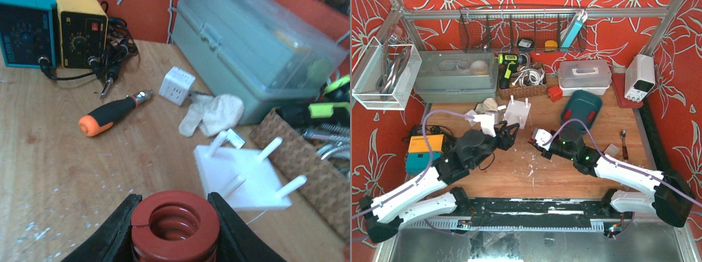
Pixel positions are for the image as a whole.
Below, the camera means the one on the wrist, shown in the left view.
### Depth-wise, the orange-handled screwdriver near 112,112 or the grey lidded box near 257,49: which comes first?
The orange-handled screwdriver.

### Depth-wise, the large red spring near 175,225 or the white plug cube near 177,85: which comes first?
The large red spring.

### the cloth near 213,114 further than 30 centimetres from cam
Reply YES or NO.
YES.

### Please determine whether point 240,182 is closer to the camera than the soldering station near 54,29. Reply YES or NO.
YES.

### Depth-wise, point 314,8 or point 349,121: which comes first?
Point 349,121.

